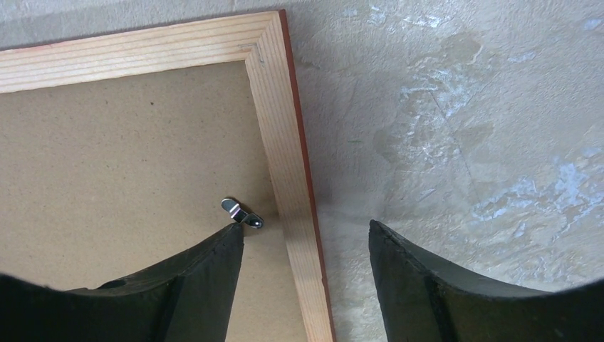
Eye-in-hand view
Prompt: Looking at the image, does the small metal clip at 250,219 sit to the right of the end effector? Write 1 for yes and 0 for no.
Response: 0

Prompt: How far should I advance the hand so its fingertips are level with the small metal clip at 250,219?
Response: I'd say 0.8 cm.

